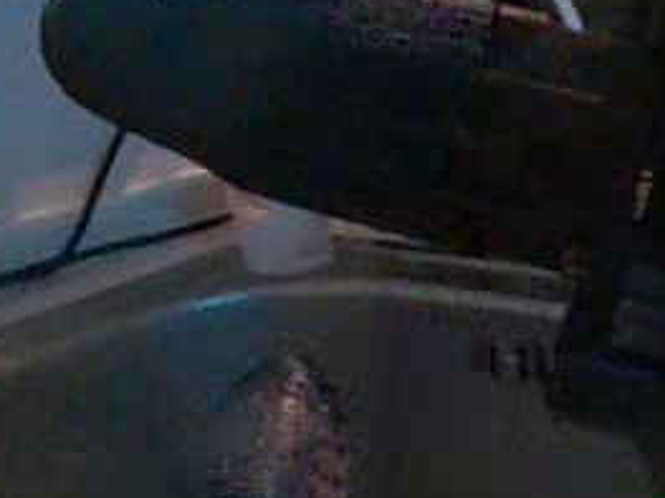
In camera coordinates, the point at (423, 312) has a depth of 55.4 centimeters.
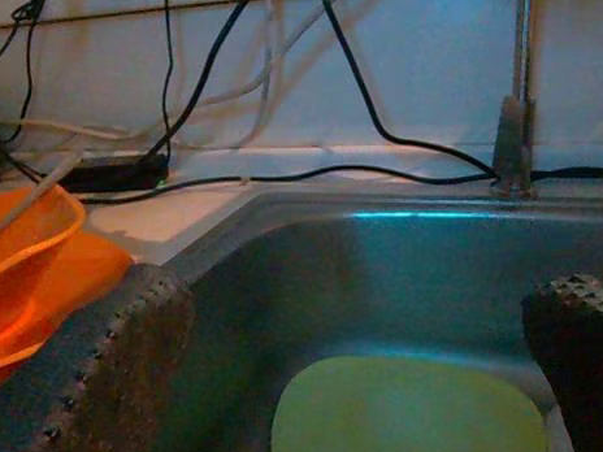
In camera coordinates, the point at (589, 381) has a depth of 8.0 centimeters.
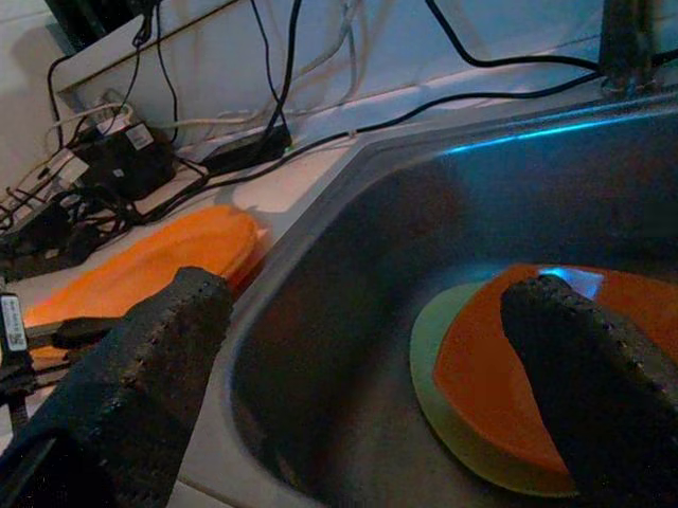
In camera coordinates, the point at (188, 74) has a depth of 64.9 centimeters.
